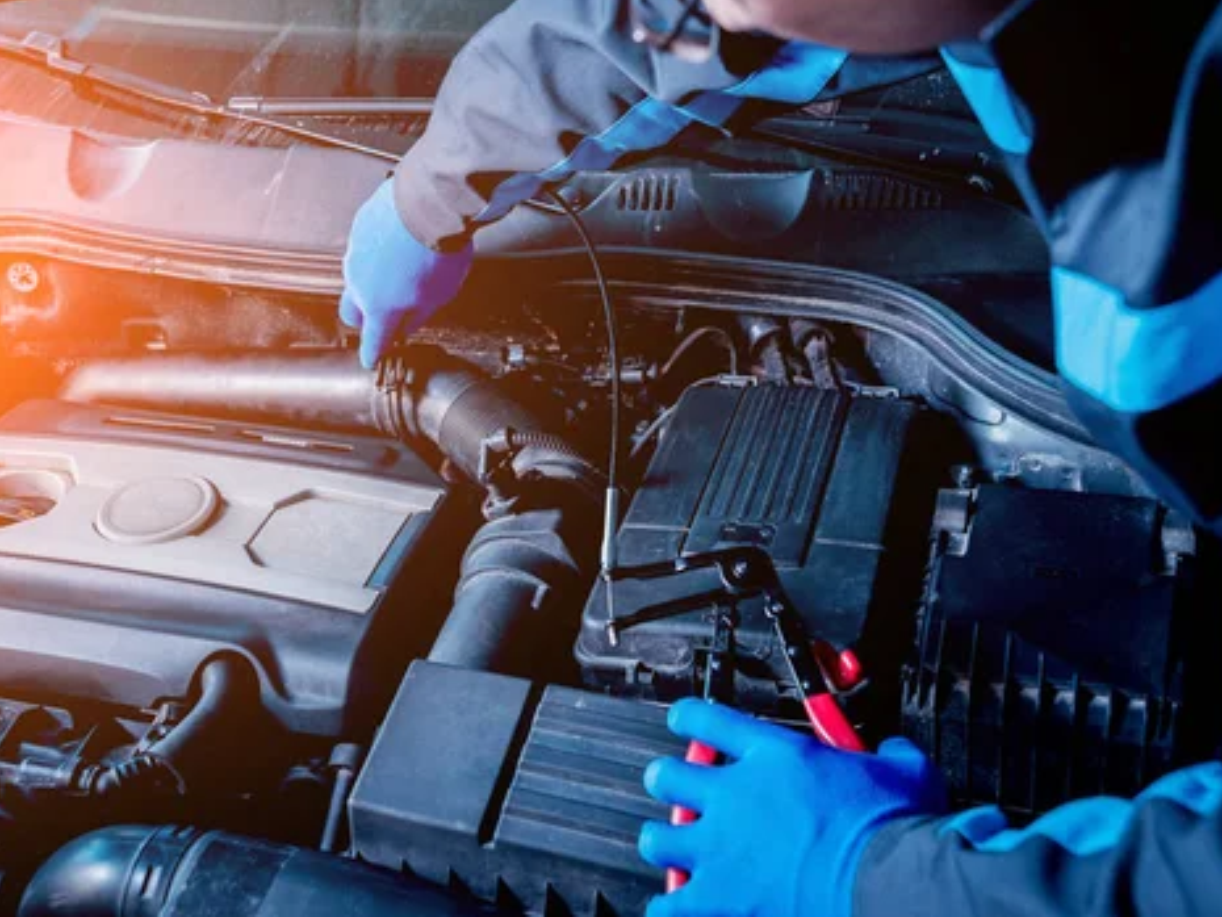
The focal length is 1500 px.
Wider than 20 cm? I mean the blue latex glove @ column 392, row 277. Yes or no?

no

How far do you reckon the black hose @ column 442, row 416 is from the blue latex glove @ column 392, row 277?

12.8 cm

